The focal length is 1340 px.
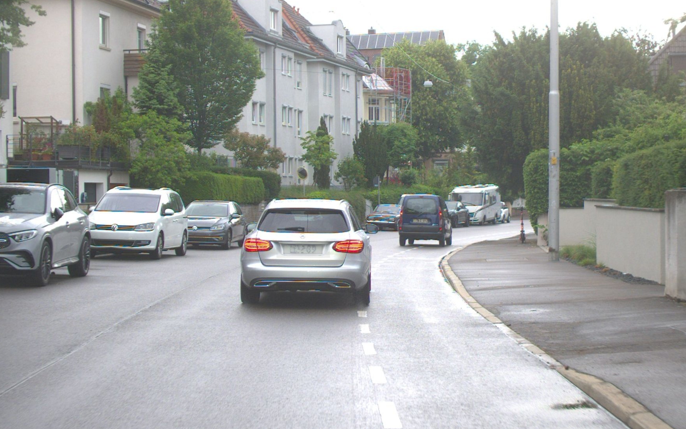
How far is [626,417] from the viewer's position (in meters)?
8.69

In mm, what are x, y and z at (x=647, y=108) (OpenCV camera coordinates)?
(11175, -3852, 49095)

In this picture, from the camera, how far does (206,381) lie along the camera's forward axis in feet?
34.0

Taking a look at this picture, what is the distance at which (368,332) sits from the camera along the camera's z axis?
14.5 meters

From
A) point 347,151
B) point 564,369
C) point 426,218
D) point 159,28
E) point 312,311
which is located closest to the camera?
point 564,369

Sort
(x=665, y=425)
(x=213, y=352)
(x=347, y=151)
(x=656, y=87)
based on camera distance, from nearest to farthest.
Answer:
(x=665, y=425)
(x=213, y=352)
(x=656, y=87)
(x=347, y=151)

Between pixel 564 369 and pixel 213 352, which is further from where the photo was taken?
pixel 213 352

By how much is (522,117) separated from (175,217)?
2271cm

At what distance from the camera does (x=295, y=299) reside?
17.1 m

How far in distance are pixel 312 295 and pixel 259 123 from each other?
5346 centimetres

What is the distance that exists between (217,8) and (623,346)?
1788 inches

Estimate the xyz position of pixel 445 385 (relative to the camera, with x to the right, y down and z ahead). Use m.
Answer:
(0.78, 1.29, 10.18)

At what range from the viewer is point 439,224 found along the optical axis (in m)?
46.6

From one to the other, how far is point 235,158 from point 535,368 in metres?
57.0

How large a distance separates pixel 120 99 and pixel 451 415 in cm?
4664

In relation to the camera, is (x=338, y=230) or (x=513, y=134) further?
(x=513, y=134)

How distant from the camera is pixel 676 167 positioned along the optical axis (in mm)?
21593

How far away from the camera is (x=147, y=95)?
58430mm

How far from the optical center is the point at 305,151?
7689 cm

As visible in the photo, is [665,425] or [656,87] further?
[656,87]

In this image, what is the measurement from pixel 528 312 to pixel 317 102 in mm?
63727

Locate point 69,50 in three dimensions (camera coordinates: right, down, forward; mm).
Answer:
(-11053, -6578, 54162)

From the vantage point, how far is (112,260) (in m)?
27.4
